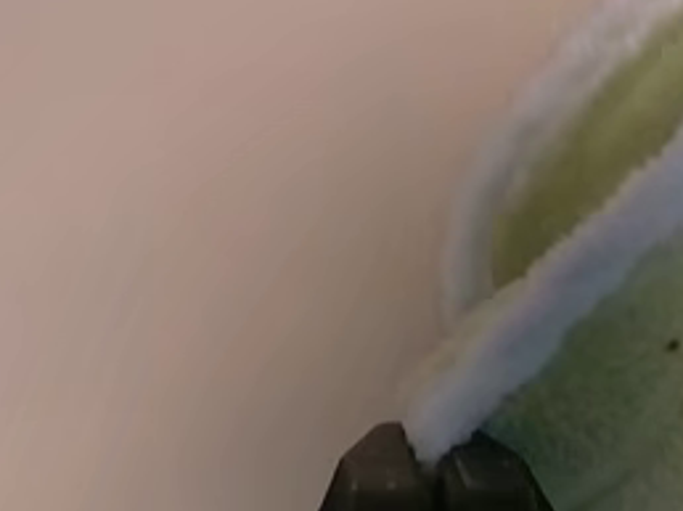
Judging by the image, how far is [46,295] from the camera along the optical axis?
21.2 centimetres

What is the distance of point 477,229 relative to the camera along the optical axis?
158 millimetres

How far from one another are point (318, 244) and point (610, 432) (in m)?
0.069

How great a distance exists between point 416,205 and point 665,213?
5.3 centimetres

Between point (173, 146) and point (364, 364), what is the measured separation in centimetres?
6.0

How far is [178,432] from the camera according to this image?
194mm

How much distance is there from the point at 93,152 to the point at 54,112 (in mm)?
14

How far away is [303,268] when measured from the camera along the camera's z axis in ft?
0.632

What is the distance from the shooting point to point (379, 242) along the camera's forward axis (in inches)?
7.42

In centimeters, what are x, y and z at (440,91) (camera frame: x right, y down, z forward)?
(1.8, -2.9, 19.1)

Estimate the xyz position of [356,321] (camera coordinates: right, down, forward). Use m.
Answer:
(0.002, 0.012, 0.187)

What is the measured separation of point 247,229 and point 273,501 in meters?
0.051

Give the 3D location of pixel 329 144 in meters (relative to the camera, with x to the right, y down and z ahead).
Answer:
(-0.002, -0.020, 0.197)

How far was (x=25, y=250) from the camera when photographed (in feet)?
0.710

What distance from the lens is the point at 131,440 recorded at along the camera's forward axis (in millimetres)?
197

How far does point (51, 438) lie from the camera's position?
0.668 feet

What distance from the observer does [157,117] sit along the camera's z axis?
0.695ft
